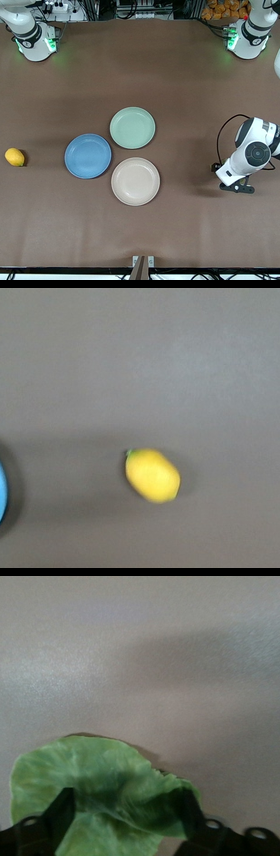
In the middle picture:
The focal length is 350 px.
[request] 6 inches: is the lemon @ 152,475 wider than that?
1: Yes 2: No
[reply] 2
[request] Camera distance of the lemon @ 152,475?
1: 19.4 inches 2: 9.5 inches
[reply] 1
